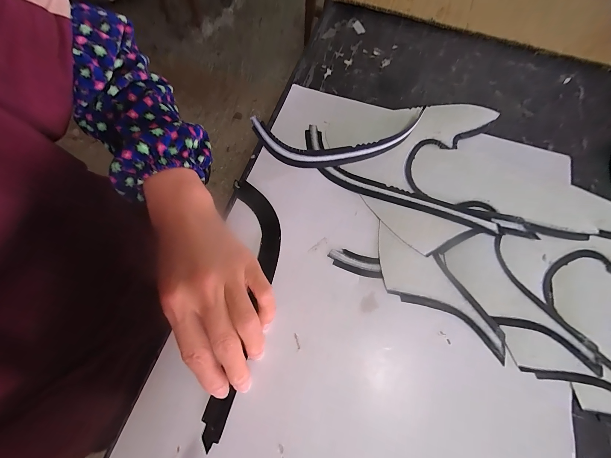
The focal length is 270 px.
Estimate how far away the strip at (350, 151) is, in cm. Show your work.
Endpoints: (252, 125), (422, 116)
Physical size ~ 17.8 cm
Size in pixels = sqrt((422 - 252)**2 + (125 - 116)**2) = 170 px
Depth = focal length * physical size / size in pixels = 270 * 17.8 / 170 = 28.3 cm
